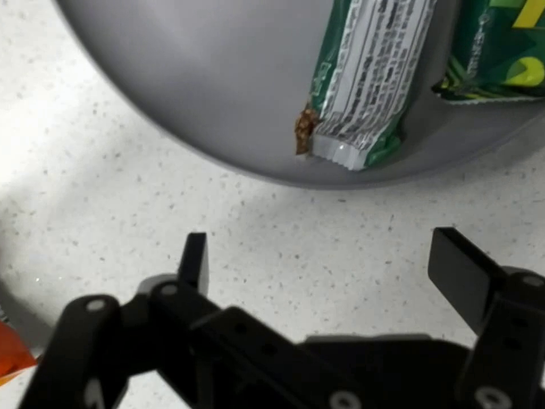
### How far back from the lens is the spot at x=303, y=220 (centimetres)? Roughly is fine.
The spot at x=303, y=220 sits about 22 cm away.

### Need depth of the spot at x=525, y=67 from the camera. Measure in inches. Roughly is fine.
I'd estimate 7 in.

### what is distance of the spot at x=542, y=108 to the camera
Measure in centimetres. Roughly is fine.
It's roughly 19 cm from the lens.

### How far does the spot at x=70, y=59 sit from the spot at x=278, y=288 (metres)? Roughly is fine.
It's about 0.16 m.

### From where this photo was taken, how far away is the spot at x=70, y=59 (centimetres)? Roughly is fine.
About 19 cm.

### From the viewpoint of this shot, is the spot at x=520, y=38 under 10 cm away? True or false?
false

